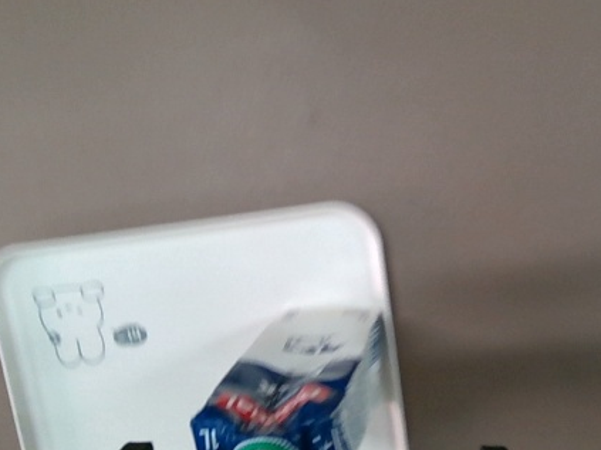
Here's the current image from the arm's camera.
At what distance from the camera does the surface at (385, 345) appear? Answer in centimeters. 38.5cm
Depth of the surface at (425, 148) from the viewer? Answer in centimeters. 37.9cm
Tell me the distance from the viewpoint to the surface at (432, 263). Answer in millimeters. 384mm
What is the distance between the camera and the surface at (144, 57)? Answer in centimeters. 41.9cm
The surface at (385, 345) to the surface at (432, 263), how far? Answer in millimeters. 68mm
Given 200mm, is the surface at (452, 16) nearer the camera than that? No
